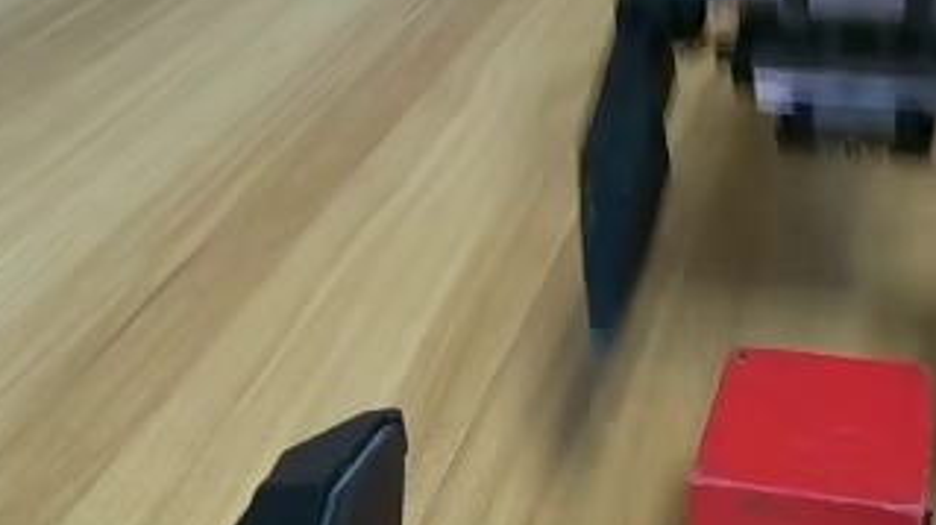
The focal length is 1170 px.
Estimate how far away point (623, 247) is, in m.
0.234
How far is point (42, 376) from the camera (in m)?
0.298
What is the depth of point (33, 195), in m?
0.377
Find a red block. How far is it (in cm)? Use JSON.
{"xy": [808, 485], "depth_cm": 20.2}
